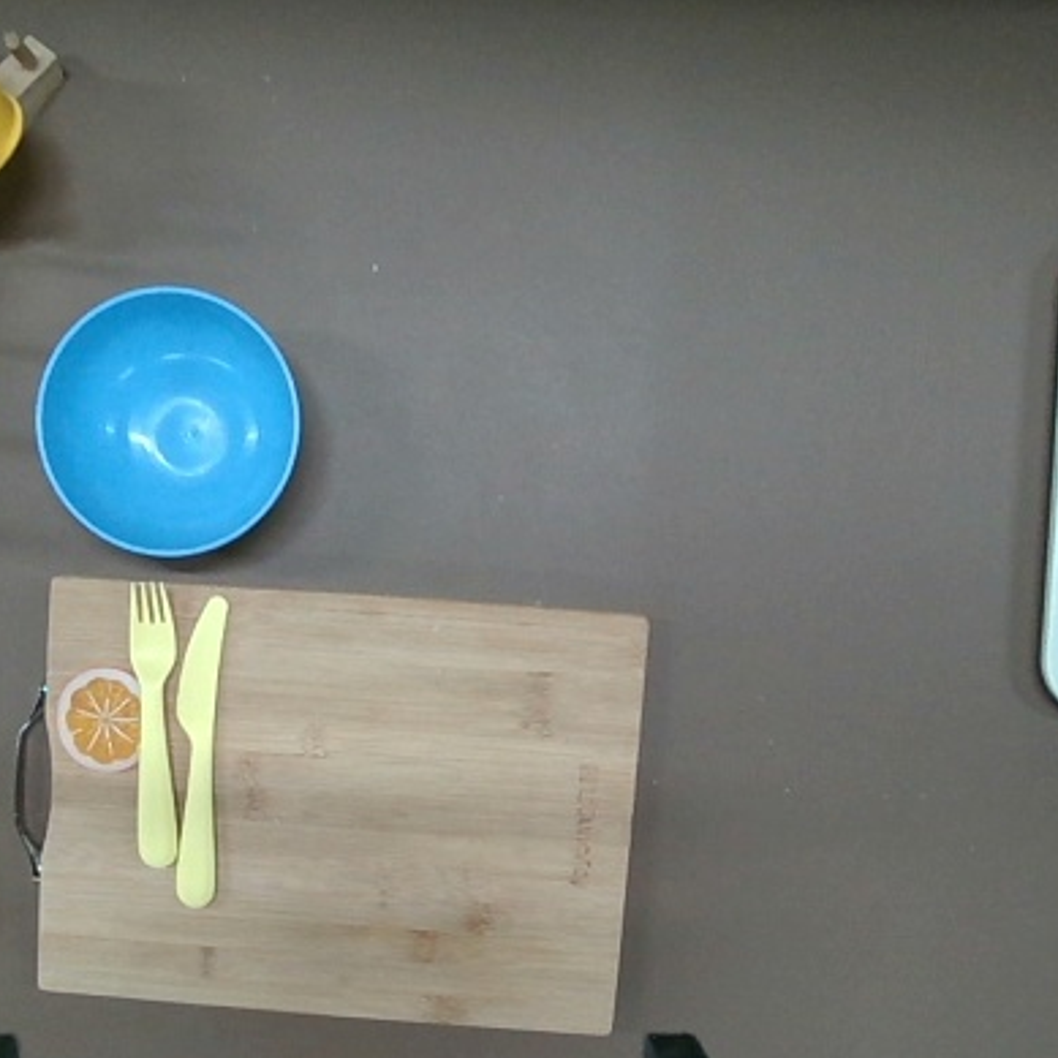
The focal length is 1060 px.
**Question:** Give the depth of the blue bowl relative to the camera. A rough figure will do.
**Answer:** ~56 cm

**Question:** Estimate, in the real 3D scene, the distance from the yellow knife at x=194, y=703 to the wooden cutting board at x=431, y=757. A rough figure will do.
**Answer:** ~13 cm

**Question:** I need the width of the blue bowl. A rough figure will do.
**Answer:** ~13 cm

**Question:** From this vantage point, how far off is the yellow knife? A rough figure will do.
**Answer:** ~58 cm

